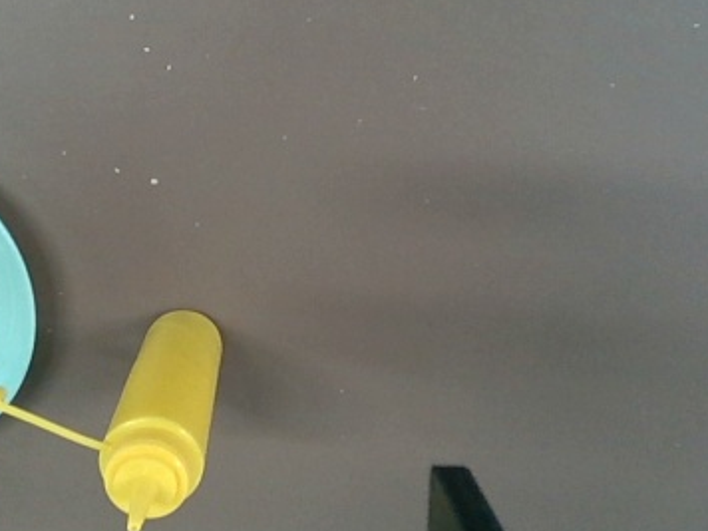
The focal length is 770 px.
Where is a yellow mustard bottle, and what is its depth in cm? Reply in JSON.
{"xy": [152, 456], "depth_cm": 33.8}
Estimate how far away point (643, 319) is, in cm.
47.0
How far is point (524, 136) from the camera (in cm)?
44.7
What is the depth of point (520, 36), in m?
0.435
